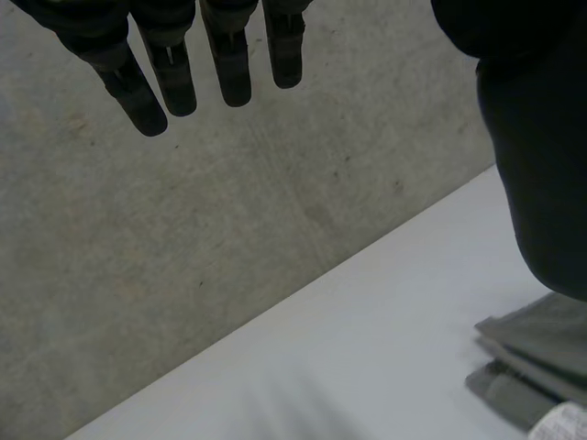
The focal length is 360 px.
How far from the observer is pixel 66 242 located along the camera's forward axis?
1.766ft

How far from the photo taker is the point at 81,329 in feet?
1.791

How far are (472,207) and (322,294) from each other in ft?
0.964

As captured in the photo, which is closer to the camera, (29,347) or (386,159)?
(29,347)

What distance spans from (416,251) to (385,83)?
356 millimetres

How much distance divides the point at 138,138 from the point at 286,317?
36.6 centimetres

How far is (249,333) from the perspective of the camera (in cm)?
57.6

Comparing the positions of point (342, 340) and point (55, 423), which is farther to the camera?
point (55, 423)

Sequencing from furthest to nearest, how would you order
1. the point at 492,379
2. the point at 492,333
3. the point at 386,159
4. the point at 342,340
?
the point at 386,159 → the point at 342,340 → the point at 492,333 → the point at 492,379

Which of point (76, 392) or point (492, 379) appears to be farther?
point (76, 392)

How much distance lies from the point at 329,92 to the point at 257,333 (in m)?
0.449

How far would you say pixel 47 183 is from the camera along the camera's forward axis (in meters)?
0.528

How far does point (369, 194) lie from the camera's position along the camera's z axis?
702mm

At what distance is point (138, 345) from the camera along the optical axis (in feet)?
1.875

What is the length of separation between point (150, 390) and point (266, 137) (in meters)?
0.453

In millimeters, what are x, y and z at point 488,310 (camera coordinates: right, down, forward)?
(183, 83, 338)

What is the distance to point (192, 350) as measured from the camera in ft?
1.961

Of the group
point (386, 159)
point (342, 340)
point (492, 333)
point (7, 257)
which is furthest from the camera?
point (386, 159)

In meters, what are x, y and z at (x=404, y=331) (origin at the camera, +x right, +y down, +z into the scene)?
(0.115, 0.113, 0.375)

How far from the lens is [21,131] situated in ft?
1.696

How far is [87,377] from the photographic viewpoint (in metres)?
0.549

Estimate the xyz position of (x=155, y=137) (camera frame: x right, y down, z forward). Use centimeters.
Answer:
(-22.3, -13.7, 57.5)

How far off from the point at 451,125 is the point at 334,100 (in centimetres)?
27.6
